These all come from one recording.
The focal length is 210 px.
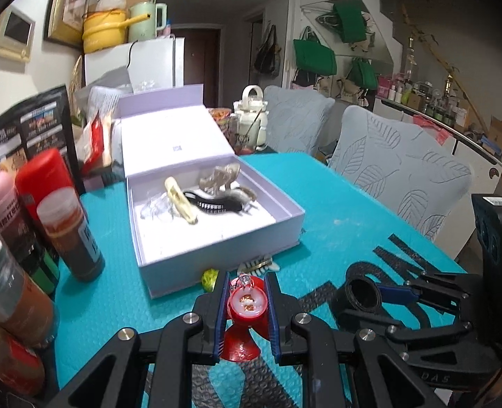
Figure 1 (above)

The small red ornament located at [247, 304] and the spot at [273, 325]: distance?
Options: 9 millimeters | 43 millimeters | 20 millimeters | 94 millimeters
20 millimeters
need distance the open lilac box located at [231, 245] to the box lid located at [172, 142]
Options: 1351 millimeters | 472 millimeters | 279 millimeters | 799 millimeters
279 millimeters
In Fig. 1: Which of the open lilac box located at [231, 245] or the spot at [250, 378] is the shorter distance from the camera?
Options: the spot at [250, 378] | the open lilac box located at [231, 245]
the spot at [250, 378]
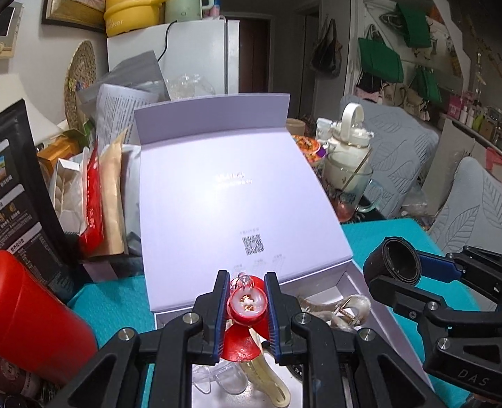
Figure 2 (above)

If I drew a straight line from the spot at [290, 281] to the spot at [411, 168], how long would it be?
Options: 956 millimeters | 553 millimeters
553 millimeters
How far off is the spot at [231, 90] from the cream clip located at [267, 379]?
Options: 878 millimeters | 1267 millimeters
878 millimeters
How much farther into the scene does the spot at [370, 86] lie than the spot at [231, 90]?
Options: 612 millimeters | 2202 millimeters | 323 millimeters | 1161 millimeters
612 millimeters
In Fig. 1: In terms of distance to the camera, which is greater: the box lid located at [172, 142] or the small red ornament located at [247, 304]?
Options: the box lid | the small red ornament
the box lid
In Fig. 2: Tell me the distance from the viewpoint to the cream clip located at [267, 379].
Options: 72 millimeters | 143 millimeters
143 millimeters
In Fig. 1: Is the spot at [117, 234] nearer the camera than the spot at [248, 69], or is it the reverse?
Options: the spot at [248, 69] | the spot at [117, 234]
the spot at [117, 234]
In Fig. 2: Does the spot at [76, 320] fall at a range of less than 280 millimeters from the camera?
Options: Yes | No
Yes
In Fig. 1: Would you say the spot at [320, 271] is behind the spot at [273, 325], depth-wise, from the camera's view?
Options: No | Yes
Yes
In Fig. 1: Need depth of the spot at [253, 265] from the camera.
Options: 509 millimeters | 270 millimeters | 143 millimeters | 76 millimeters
270 millimeters
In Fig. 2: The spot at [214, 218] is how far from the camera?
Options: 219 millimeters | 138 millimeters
219 millimeters
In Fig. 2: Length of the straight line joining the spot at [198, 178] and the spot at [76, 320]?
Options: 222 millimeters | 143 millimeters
222 millimeters
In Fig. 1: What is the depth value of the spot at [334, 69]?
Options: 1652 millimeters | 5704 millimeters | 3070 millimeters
1652 millimeters
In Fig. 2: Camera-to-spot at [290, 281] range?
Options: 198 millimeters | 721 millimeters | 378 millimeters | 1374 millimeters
198 millimeters
